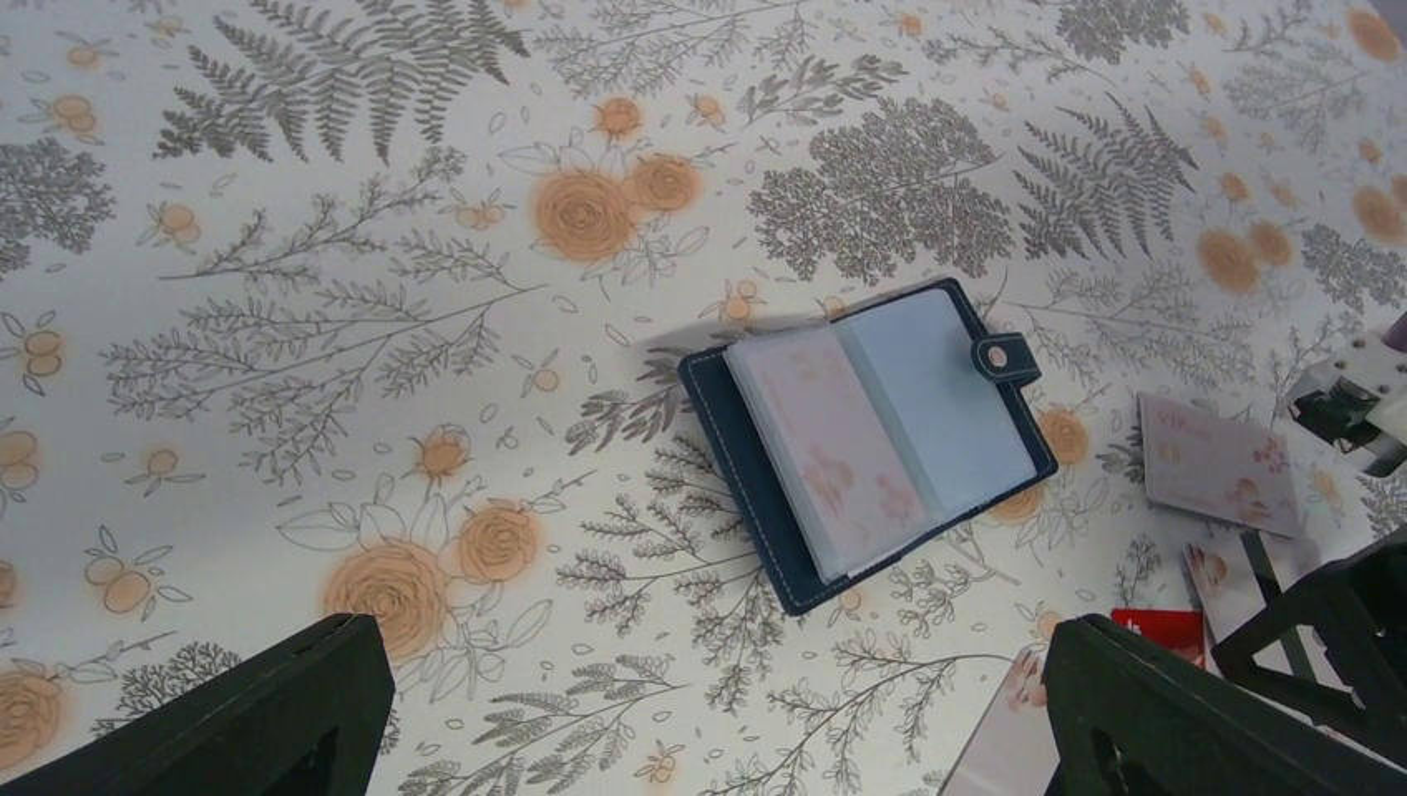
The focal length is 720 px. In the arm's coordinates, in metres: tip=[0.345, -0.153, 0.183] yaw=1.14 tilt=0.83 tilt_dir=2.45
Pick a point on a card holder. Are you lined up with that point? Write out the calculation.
Card holder: pixel (863, 438)
Going straight down, the gripper lands at: (590, 661)
Error right in the picture: about 0.103 m
Error up in the picture: about 0.084 m
Picture right, in the arm's axes = (cos(yaw), sin(yaw)) = (cos(1.14), sin(1.14)) = (0.418, 0.909)
Picture up, in the arm's axes = (-sin(yaw), cos(yaw)) = (-0.909, 0.418)
Move = error right * picture right + error up * picture up = 0.103 * (0.418, 0.909) + 0.084 * (-0.909, 0.418) = (-0.033, 0.129) m
Goal = tip + move = (0.345, -0.153) + (-0.033, 0.129) = (0.312, -0.024) m
Distance to move = sqrt((-0.033)^2 + 0.129^2) = 0.133 m
Lined up (within 0.02 m)? 0.133 >= 0.02, so no
